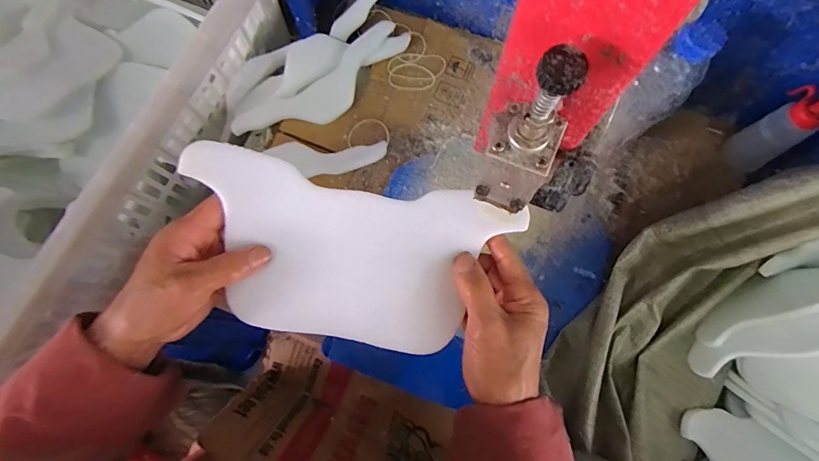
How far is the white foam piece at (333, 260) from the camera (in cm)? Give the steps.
Opposite edges: (177, 161), (527, 229)
Real span ~ 28.1 cm
Span in pixels = sqrt((527 - 177)**2 + (229 - 161)**2) = 357 px
Focal length ~ 410 px
Distance = focal length * real span / span in pixels = 410 * 28.1 / 357 = 32.3 cm
